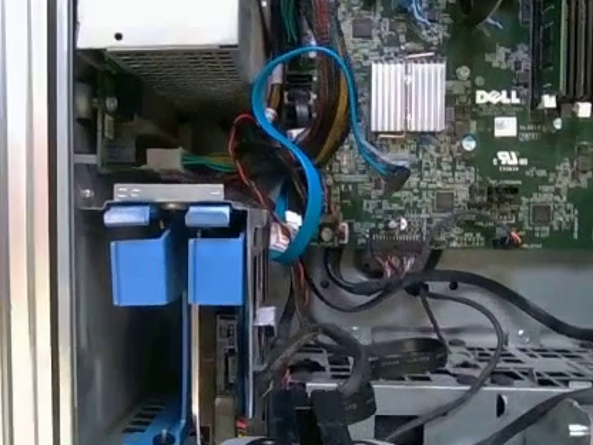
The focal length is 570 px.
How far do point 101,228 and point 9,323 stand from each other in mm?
191

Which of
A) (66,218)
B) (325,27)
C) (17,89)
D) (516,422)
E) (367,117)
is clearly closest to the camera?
(66,218)

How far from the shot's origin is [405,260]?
1.144 feet

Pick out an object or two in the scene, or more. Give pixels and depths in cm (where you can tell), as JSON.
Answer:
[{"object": "disk", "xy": [217, 271], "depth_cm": 21.9}, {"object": "circuit board", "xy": [485, 104], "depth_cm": 35.0}, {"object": "blue cable", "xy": [292, 149]}]

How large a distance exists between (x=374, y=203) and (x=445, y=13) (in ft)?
0.399

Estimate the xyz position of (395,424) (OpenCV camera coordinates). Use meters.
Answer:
(0.048, 0.098, 0.275)

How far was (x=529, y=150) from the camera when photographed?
35.1cm

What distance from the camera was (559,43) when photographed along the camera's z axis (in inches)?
12.81

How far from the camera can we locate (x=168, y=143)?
1.025ft

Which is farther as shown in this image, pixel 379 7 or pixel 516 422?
pixel 379 7

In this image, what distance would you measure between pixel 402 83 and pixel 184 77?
0.482 ft

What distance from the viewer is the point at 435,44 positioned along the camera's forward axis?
0.349 meters

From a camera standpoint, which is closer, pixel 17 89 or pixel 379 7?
pixel 379 7

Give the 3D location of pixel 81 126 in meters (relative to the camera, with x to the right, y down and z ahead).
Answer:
(-0.088, -0.039, 0.225)

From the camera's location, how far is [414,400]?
0.904ft

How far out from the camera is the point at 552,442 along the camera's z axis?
0.241 metres

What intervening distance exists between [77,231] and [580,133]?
0.294m

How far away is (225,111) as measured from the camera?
1.103 feet
